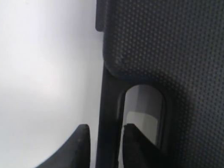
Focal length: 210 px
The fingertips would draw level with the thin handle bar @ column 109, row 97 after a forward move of 11 millimeters.
